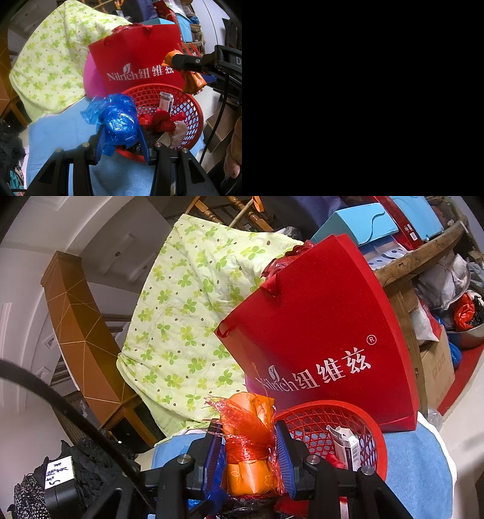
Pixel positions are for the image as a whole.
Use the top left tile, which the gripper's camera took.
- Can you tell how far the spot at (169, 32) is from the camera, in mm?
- 192mm
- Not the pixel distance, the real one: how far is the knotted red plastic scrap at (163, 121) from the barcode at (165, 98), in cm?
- 9.3cm
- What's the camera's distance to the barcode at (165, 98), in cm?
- 25.9cm
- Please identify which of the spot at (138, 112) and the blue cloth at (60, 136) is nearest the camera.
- the spot at (138, 112)
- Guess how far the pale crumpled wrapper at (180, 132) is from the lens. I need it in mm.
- 180mm
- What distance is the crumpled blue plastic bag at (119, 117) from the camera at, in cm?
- 12.1cm
